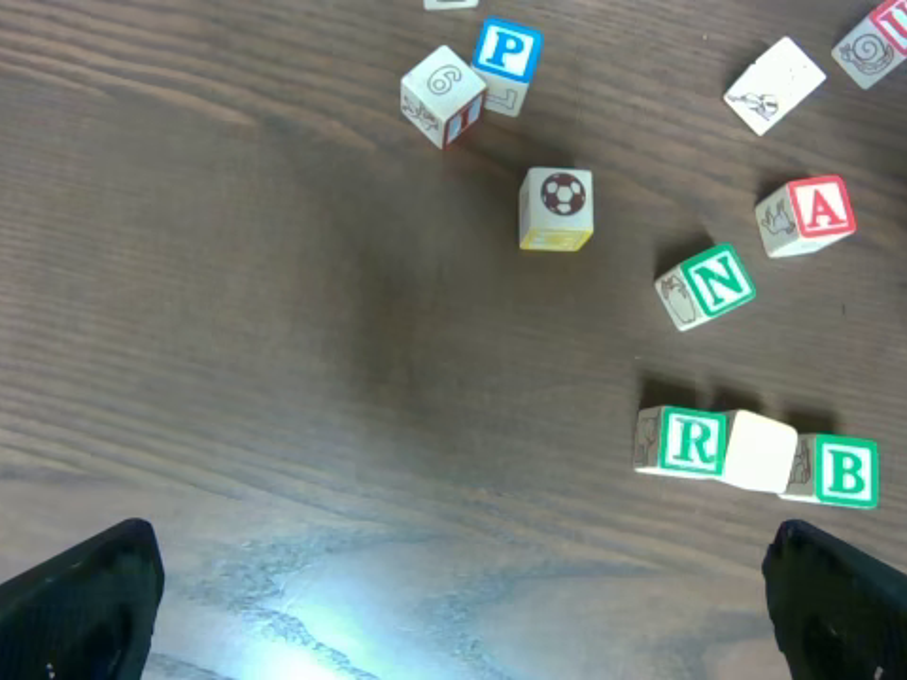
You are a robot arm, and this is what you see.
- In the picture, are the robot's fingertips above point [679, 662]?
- Yes.
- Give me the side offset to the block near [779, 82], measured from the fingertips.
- Right by 16.2cm.
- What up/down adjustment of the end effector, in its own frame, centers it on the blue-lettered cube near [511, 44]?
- Up by 7.1cm.
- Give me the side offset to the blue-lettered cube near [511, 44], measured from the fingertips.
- Right by 2.6cm.
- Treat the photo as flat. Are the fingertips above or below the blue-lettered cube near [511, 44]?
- Below.
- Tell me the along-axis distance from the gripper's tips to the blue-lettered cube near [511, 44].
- ~25.9cm.
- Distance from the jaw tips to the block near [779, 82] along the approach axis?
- ~26.3cm.
